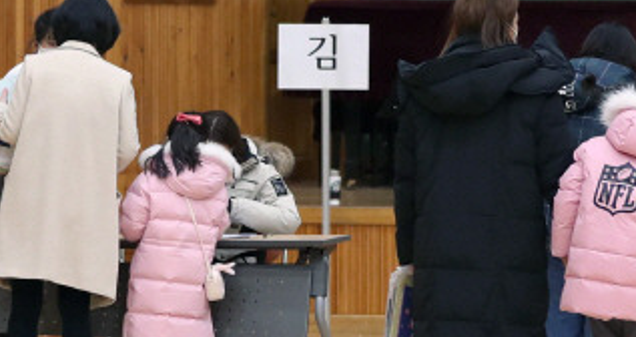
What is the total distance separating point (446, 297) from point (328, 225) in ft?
29.2

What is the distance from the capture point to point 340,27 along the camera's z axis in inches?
795

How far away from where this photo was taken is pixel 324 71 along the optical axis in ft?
66.2

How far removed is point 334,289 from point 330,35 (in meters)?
3.11

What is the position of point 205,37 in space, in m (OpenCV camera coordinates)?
(-0.58, -0.68, 23.29)

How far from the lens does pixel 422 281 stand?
11.9 meters

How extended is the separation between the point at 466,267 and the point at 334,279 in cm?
1129

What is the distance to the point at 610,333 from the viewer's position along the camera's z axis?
13.8 meters

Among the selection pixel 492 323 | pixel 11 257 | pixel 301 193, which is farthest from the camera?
pixel 301 193

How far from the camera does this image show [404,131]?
1200 centimetres

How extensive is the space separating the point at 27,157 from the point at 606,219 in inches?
105

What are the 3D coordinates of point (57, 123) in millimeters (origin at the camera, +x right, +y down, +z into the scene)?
(-864, -150, 14832)

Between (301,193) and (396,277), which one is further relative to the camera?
(301,193)

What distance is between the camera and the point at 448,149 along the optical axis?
38.8 feet

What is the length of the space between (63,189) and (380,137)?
13236 mm

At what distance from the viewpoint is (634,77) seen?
13.9 m

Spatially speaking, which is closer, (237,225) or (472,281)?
(472,281)

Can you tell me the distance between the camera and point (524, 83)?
11.7 metres

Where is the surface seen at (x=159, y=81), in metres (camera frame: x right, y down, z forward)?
(-0.83, -0.45, 23.31)

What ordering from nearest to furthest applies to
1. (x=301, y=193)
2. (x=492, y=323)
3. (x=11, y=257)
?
(x=492, y=323) → (x=11, y=257) → (x=301, y=193)

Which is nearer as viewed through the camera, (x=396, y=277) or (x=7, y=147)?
(x=396, y=277)

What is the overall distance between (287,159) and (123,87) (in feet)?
7.49

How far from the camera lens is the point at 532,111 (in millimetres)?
11784
